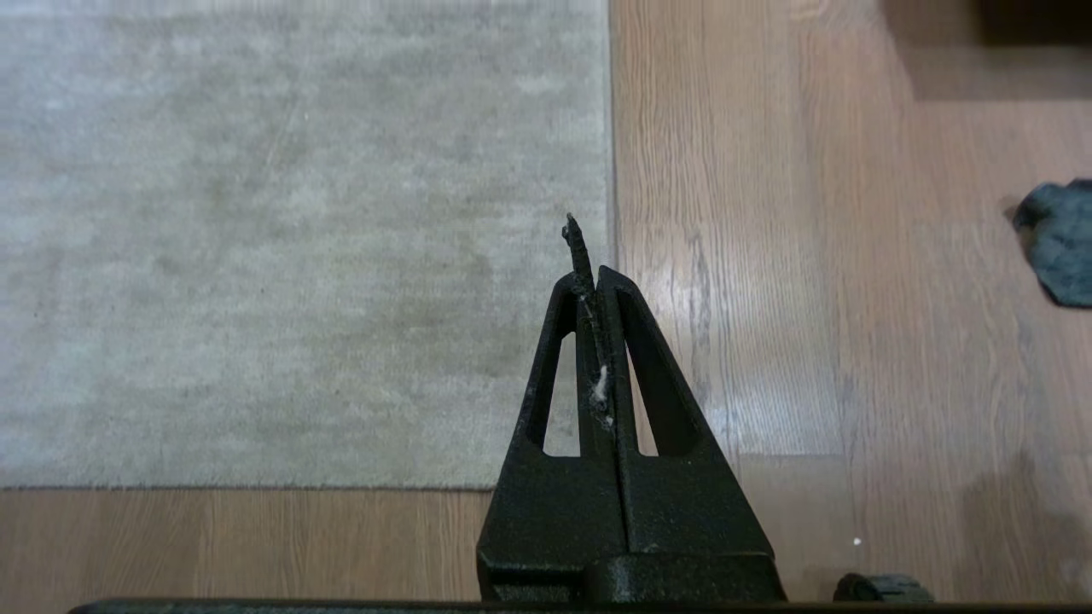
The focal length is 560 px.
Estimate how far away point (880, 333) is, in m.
0.691
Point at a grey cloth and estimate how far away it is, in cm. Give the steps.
Location: (1052, 216)
Edge pixels: (1052, 183), (1052, 298)
Size in the image = 298 - 183 = 115 px
True size: about 14.3 cm
Distance from the camera = focal length * true size / size in the image = 560 * 14.3 / 115 = 69.6 cm
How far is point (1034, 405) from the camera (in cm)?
66.7
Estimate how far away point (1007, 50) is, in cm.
79.5
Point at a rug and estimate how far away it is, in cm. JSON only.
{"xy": [297, 169], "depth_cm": 75.2}
